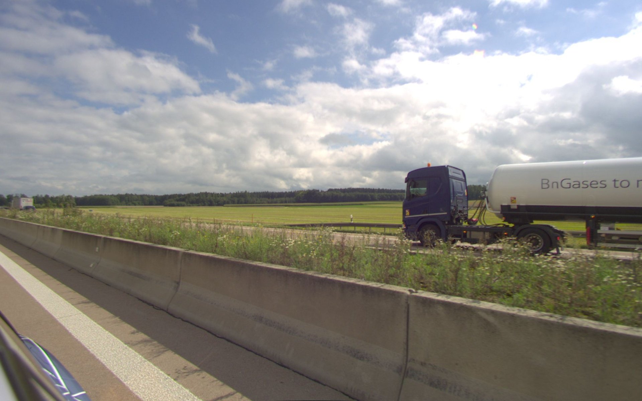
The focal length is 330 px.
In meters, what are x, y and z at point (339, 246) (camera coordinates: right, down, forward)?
(1.00, 1.92, 13.98)

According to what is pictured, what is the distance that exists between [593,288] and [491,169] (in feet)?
39.2

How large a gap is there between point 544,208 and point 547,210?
0.13 m

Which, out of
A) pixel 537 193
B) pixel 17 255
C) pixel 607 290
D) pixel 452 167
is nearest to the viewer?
pixel 607 290

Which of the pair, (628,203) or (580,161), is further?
(580,161)

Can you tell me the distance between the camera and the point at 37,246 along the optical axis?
11049 millimetres

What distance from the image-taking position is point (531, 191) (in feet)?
40.6

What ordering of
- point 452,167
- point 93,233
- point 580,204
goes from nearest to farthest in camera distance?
point 93,233 → point 580,204 → point 452,167

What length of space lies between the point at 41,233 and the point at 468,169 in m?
15.6

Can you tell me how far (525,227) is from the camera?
40.7ft

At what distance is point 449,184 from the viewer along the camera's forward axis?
44.8 ft

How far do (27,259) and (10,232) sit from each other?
9340mm

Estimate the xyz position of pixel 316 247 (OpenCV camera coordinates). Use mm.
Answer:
(31, 1851, 13077)

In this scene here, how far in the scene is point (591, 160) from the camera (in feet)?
36.8

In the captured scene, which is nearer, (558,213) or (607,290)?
(607,290)

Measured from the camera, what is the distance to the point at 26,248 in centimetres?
1197

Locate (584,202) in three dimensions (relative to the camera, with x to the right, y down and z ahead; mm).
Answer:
(8911, 107, 11051)

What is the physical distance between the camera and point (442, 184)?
13852 millimetres

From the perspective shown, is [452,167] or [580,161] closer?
[580,161]

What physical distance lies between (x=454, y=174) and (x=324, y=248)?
6.06 meters

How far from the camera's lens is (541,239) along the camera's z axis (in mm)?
11589

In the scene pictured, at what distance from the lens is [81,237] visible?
8.04 m

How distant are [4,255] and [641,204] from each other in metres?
19.5
